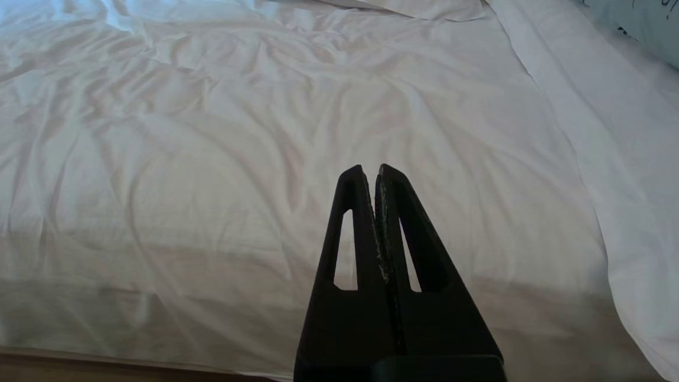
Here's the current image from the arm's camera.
how far away is the surface at (660, 221) from the penguin pillow at (664, 19)
1: 17.3 centimetres
2: 10.0 centimetres
3: 51.4 centimetres
4: 29.8 centimetres
Answer: 1
Which is further off, the penguin pillow at (664, 19) or the surface at (545, 379)?
1: the surface at (545, 379)
2: the penguin pillow at (664, 19)
Answer: 1
Give the depth of the surface at (432, 23) relative to the camera.
1: 120.2 centimetres
2: 71.2 centimetres
Answer: 2
